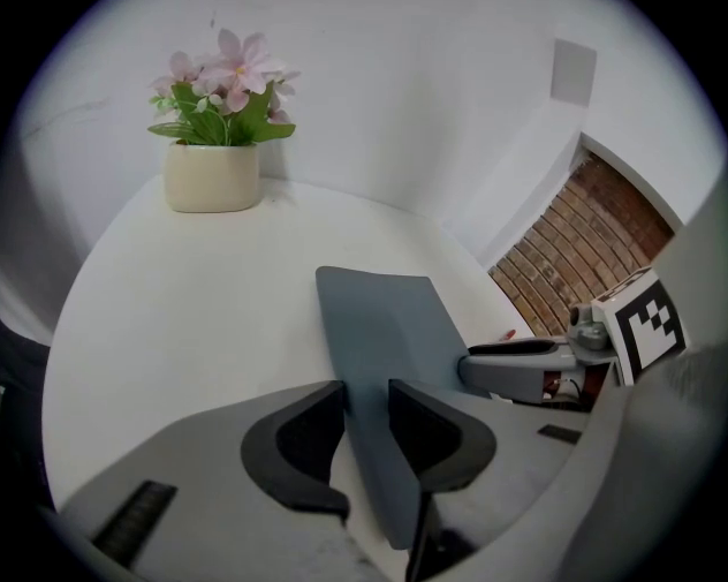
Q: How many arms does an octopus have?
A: Eight arms
Q: Give me the depth of the point seen at (381,324). Roughly is fine.
A: about 0.15 metres
Q: Work out which of the surface at (247,174) and the surface at (262,403) is closer to the camera.
A: the surface at (262,403)
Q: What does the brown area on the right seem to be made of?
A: It seems to be made of bricks.
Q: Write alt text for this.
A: A fisheye view of a gripper over a flat blue-grey object on a white table with a potted flower.
Q: Depth of the surface at (407,193) from the viewer? Roughly is fine.
A: about 0.46 metres
Q: Next: the surface at (324,334) or the surface at (417,149), which is closer to the camera?
A: the surface at (324,334)
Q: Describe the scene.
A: A gripper with black fingertips reaches over a white table where a flat blue-grey object lies. A pot of pink flowers with green leaves stands at the back of the table, near a white wall. On the right are another gripper-like device with a black-and-white marker and a patch of brown brickwork.
